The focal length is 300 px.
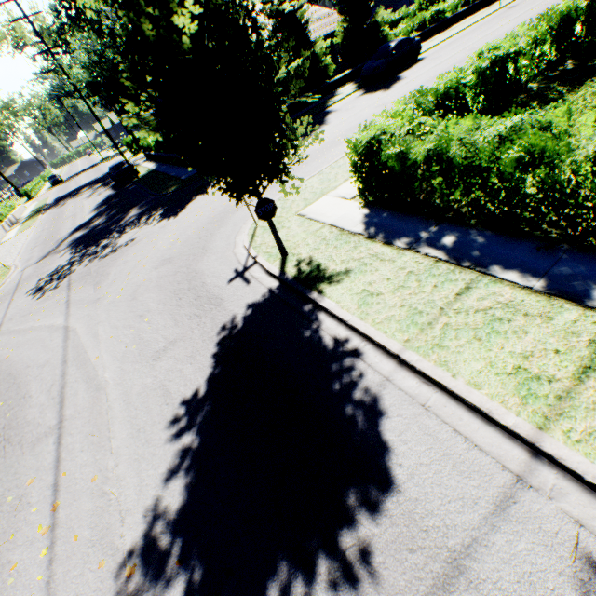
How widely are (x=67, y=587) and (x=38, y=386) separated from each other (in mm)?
5230

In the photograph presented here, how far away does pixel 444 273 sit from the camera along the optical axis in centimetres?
527

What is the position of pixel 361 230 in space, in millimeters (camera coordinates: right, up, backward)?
(1552, 1643, -7250)

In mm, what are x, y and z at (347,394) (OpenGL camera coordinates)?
(726, -1405, -4344)

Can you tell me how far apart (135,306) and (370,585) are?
8.28 metres

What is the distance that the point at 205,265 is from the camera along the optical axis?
8.98 meters

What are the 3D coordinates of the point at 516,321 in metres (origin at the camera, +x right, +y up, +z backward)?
(3.03, -0.33, -4.14)

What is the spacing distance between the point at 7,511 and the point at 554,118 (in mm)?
10392

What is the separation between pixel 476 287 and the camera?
15.8 feet

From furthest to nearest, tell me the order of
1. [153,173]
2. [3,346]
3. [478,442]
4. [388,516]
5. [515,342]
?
[153,173]
[3,346]
[515,342]
[478,442]
[388,516]

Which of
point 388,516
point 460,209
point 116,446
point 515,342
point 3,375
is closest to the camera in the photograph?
point 388,516

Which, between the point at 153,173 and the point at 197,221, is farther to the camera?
the point at 153,173

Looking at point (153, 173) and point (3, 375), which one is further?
point (153, 173)

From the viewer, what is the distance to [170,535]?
12.3 feet

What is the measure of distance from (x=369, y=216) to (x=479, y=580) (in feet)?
22.2

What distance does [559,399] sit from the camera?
3.29 metres

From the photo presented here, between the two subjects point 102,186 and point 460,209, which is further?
point 102,186

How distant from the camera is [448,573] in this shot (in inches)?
107

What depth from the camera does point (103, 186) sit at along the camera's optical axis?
30562 mm

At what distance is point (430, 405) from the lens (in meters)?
3.84

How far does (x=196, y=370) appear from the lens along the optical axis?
19.1 ft

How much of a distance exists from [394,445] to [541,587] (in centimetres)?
156

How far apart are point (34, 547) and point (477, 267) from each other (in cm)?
802
